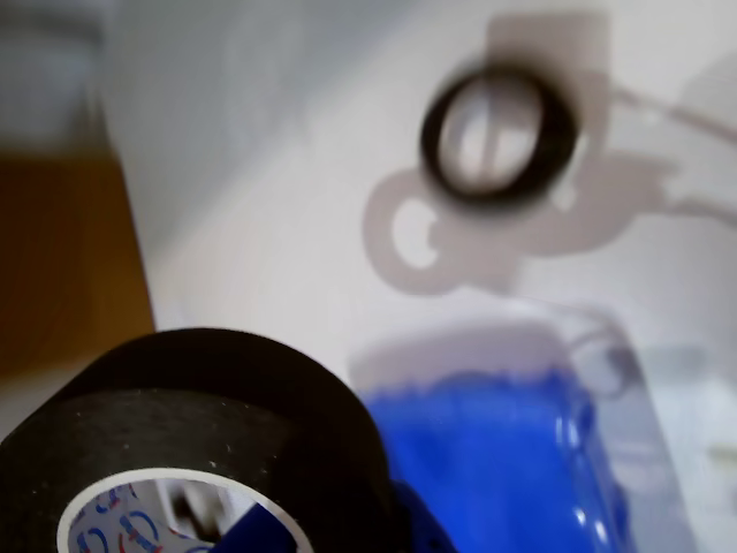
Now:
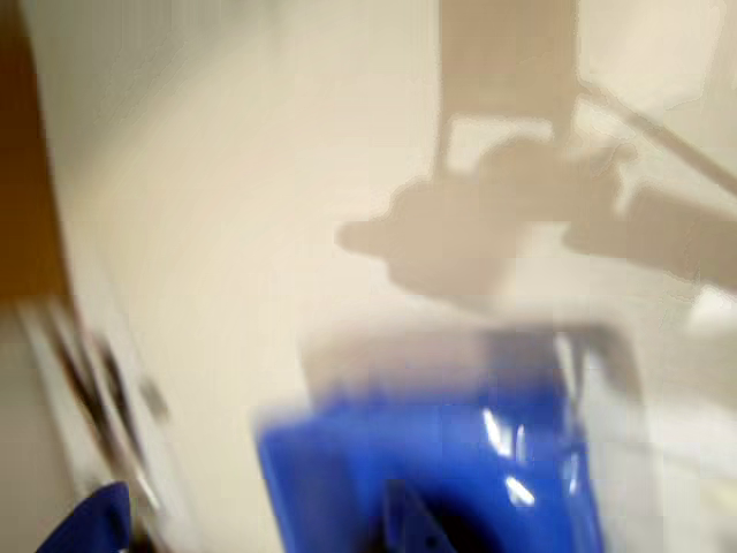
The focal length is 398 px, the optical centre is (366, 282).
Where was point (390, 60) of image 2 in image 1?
[412, 109]
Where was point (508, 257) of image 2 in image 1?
[527, 264]
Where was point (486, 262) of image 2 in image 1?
[508, 269]
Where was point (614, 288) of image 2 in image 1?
[622, 283]
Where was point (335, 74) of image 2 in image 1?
[368, 124]
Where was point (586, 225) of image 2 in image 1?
[591, 230]
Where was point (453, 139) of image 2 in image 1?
[469, 168]
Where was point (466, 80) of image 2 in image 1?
[476, 119]
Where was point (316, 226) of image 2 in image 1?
[360, 251]
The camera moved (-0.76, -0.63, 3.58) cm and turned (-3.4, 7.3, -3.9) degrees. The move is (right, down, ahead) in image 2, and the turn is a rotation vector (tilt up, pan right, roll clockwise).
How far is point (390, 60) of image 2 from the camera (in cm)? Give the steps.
Same point in image 1: (412, 109)
Lens distortion: small
Without the rotation = (412, 109) rotated by (3.4, -7.3, 3.9) degrees = (374, 84)
Parallax in y = 84 - 60 = 24 px
Pixels from centre = 84 - 282 = -198 px
Depth = (focal length × move down - pixels from centre × move ahead) / parallax = (398 × (-0.63) - (-198) × 3.58) / 24 = (-250.74 - (-708.84)) / 24 = 458.1 / 24 = 19.1 cm
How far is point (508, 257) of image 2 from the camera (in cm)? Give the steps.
Same point in image 1: (527, 264)
Lens distortion: small
Without the rotation = (527, 264) rotated by (3.4, -7.3, 3.9) degrees = (473, 250)
Parallax in x = 473 - 508 = -35 px
Pixels from centre = 473 - 366 = 107 px
Depth = (focal length × move right - pixels from centre × move ahead) / parallax = (398 × (-0.76) - 107 × 3.58) / (-35) = (-302.48 - 383.06) / (-35) = -685.54 / (-35) = 19.6 cm
